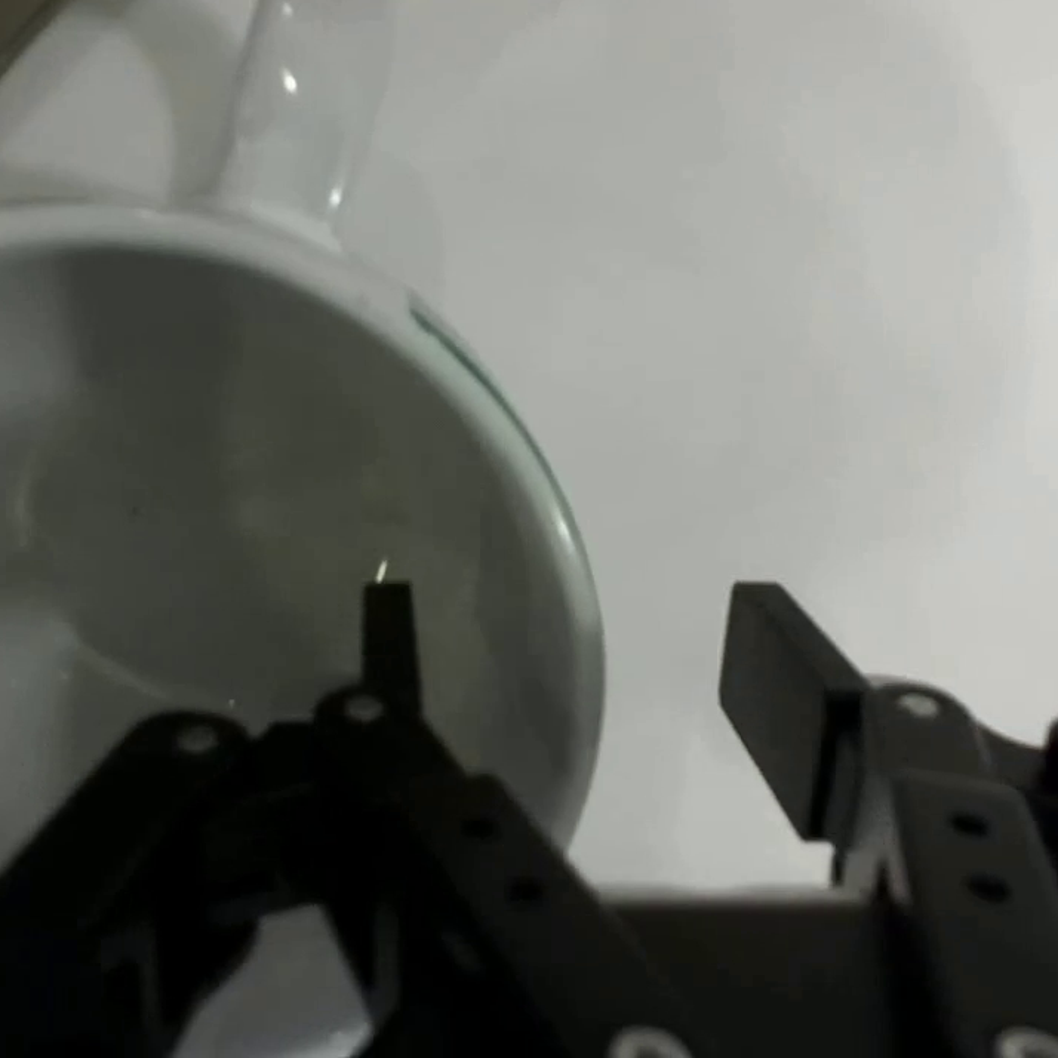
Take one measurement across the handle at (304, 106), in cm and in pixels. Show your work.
Actual size ≈ 2.4 cm
Edge pixels: (238, 91), (373, 122)
Size in the image = √((373 − 238)² + (122 − 91)²) = 139 px
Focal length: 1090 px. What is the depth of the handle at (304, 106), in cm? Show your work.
Depth = focal length × actual size ÷ size in the image = 1090 × 2.4 ÷ 139 = 18.8 cm
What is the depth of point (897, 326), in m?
0.205
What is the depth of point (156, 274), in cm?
18.0
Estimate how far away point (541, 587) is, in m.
0.140
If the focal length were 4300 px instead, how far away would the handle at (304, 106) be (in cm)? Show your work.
Depth = focal length × actual size ÷ size in the image = 4300 × 2.4 ÷ 139 = 74.2 cm
